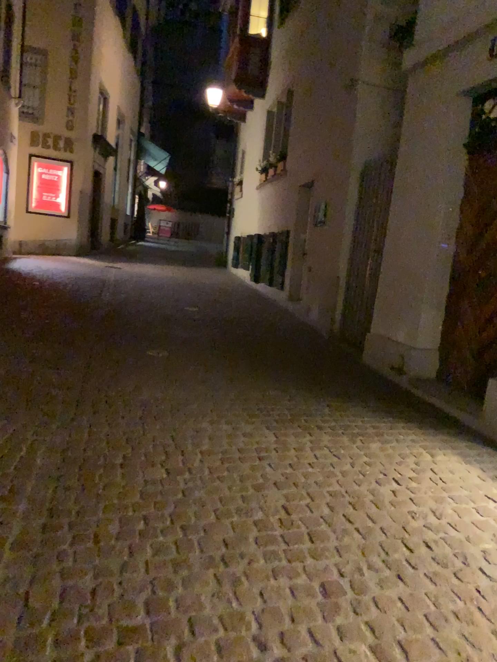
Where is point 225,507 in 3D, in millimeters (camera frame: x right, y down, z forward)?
(-102, 833, 2496)

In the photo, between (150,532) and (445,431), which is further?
(445,431)

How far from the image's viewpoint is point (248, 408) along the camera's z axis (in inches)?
150

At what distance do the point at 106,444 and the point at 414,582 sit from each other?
177 cm

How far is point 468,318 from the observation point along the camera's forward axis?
14.3 feet

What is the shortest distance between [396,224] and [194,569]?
149 inches

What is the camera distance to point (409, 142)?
4918 mm

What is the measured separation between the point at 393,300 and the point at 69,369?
2.83 m

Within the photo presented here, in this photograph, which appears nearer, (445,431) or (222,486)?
(222,486)

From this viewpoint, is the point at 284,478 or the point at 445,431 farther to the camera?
the point at 445,431

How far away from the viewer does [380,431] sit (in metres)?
3.57

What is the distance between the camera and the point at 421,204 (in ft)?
15.6

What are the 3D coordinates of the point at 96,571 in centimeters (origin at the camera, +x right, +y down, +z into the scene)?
(-55, 90, 199)

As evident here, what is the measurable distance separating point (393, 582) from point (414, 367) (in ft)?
9.20

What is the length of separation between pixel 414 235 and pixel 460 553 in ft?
10.2

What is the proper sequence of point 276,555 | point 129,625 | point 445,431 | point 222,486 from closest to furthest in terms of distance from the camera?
point 129,625 < point 276,555 < point 222,486 < point 445,431

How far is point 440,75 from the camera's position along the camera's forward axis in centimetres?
448

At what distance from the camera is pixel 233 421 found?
356 centimetres

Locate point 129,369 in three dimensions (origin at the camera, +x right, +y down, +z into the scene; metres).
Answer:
(-0.97, 0.38, 4.52)

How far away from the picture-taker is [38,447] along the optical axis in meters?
2.96

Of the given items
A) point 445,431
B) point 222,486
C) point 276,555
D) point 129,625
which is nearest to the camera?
point 129,625

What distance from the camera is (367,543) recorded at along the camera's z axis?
228 cm

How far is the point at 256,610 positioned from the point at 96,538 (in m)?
0.73
